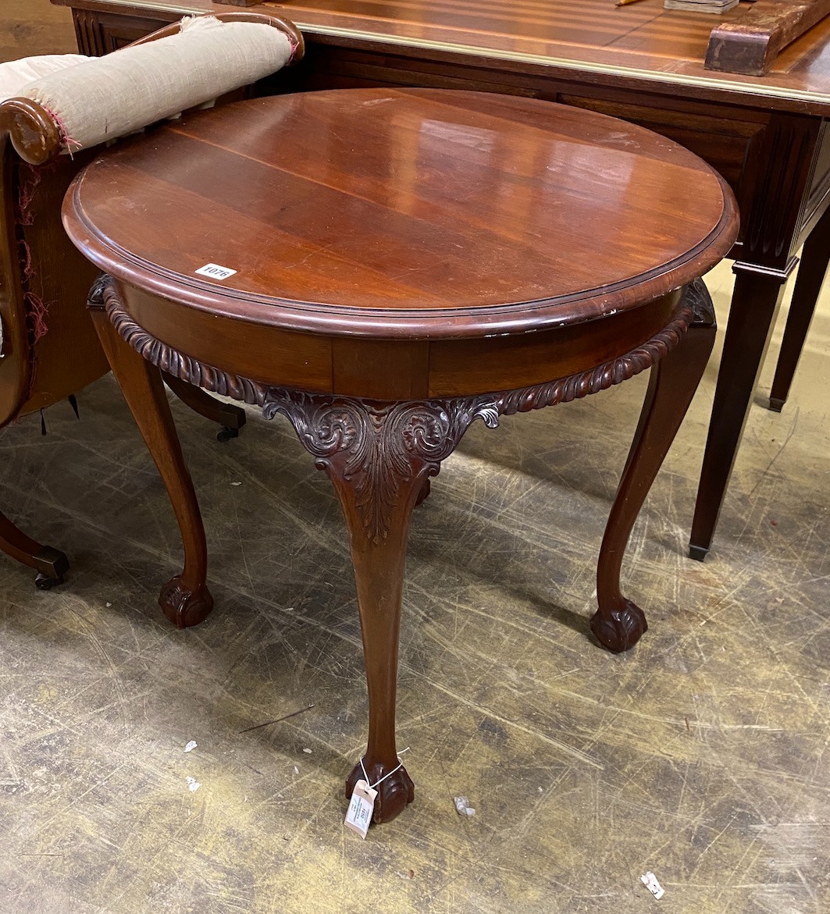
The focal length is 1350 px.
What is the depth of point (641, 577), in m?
1.997
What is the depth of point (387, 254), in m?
1.376
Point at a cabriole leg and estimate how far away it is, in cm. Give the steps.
Location: (379, 532)
Opposite edges: (375, 404), (386, 821)
Apparent size = sqrt((386 - 375)^2 + (821 - 404)^2) = 417 px
Physical size ≈ 43.0 cm
Distance = focal length * physical size / apparent size = 1350 * 43.0 / 417 = 139.2 cm
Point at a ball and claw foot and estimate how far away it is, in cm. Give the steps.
Location: (386, 791)
Opposite edges: (352, 773), (408, 803)
Apparent size = sqrt((408 - 352)^2 + (803 - 773)^2) = 64 px
Physical size ≈ 7.7 cm
Distance = focal length * physical size / apparent size = 1350 * 7.7 / 64 = 162.4 cm
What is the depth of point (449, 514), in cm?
212.1
